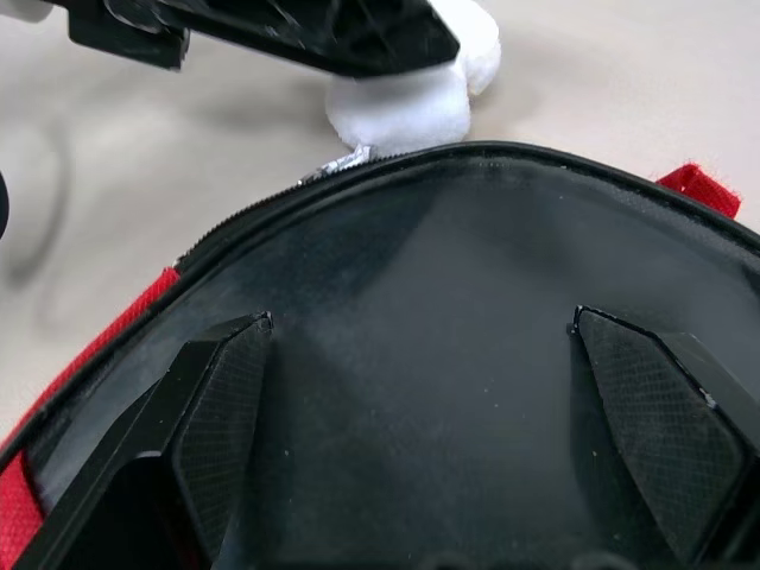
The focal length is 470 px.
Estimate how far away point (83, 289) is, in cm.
14.8
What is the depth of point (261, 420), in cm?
9.6
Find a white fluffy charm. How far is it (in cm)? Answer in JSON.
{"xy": [412, 112], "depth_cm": 14.4}
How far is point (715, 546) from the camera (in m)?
0.062
